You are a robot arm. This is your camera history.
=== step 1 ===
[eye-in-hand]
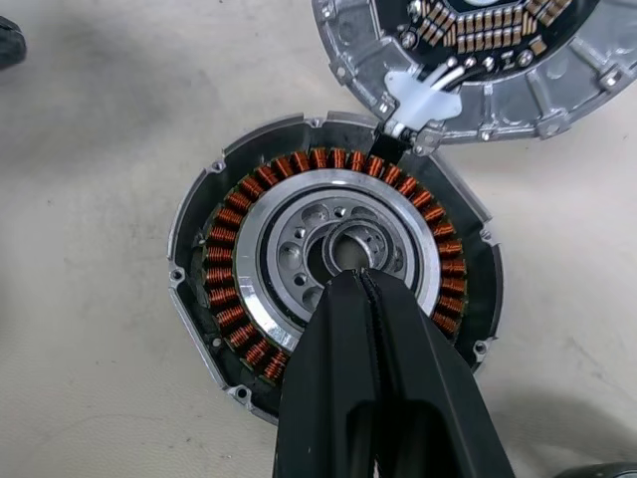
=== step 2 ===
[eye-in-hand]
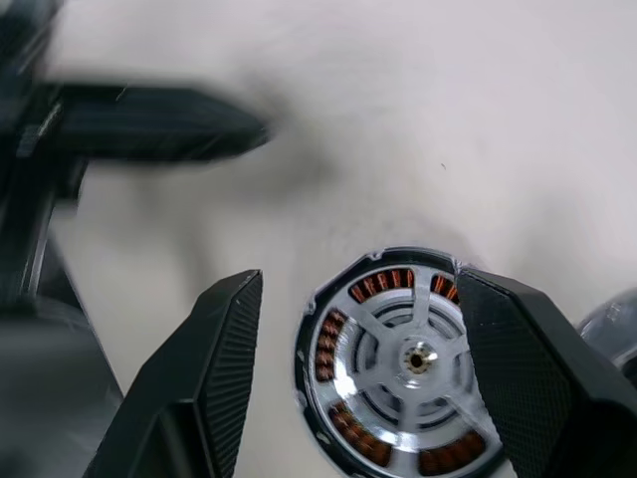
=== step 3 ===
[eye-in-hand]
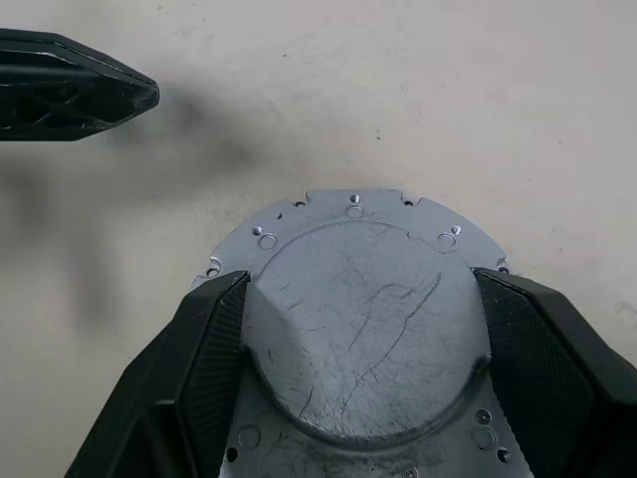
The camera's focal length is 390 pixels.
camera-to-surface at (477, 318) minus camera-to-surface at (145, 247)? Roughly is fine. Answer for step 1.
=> -2 centimeters
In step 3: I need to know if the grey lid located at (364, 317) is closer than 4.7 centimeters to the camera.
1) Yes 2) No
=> 2
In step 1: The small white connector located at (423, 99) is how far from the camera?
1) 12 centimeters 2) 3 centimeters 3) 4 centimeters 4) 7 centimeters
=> 1
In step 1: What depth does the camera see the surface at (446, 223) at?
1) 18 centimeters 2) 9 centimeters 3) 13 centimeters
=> 3
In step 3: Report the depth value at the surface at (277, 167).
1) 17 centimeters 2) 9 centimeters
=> 1
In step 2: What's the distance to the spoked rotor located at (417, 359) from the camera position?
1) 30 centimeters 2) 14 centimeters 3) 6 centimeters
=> 2
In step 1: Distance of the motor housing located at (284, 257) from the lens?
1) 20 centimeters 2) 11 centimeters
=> 2
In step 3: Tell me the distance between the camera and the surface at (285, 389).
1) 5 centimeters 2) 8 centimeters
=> 2
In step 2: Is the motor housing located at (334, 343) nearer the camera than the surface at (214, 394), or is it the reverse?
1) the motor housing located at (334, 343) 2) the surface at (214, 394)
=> 2
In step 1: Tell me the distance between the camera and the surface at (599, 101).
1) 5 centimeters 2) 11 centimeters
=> 2
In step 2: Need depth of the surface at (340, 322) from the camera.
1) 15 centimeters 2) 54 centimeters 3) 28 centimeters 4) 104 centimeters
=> 1
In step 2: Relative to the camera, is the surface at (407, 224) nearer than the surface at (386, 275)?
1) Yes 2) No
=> 2
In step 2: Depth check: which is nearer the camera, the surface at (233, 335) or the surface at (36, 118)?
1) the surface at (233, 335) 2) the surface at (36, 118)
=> 1
